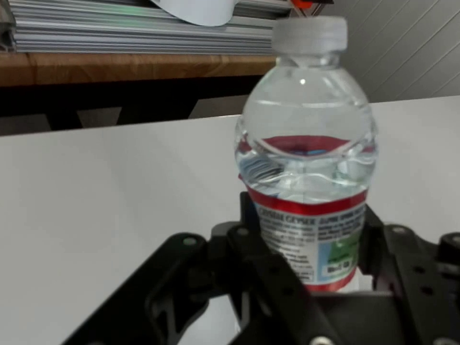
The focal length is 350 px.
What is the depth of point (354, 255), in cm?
14.3
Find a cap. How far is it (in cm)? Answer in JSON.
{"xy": [313, 35], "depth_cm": 12.6}
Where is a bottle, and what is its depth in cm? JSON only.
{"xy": [304, 127], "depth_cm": 13.2}
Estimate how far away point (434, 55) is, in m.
1.215
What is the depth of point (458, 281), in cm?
11.5
